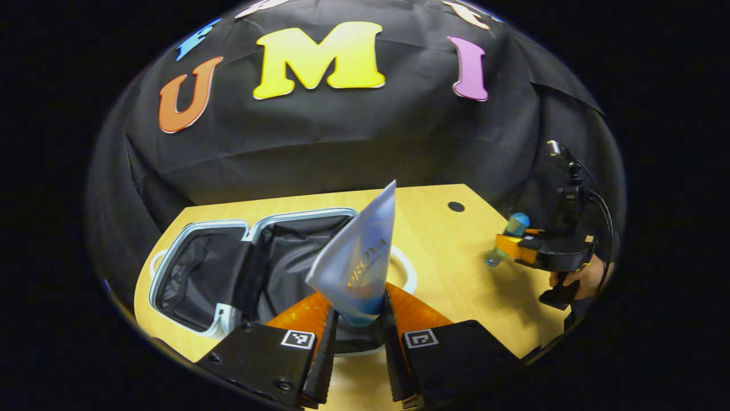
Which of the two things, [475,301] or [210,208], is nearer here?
[475,301]

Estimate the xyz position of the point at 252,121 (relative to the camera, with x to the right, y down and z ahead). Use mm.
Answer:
(-296, -259, 362)

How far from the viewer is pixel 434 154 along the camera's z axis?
51.2cm

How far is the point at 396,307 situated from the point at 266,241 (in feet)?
1.059

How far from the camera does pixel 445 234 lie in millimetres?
398

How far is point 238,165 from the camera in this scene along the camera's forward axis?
1.383ft

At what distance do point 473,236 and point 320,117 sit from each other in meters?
0.511

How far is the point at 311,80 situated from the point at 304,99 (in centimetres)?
6.3

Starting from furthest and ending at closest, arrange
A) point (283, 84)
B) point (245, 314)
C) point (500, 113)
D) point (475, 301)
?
point (500, 113) → point (283, 84) → point (475, 301) → point (245, 314)

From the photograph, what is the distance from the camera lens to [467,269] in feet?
1.007

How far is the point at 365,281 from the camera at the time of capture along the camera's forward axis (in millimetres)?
89

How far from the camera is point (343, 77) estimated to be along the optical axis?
33.6 cm

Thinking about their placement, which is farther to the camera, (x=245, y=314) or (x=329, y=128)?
(x=329, y=128)

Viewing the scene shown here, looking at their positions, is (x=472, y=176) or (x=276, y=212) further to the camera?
(x=472, y=176)

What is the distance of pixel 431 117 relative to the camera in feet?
1.420

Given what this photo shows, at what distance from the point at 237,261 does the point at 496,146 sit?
0.844 meters

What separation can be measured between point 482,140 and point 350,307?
0.679 metres

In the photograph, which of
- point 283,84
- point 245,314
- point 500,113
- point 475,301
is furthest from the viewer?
point 500,113

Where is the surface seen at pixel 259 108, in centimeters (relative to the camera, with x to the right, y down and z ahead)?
(-27.2, -29.2, 34.5)

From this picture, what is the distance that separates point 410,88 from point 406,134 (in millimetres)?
156

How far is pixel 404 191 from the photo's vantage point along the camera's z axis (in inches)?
22.04

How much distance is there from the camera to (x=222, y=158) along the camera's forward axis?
0.394m

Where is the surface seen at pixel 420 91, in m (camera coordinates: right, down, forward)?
(0.152, -0.361, 0.379)
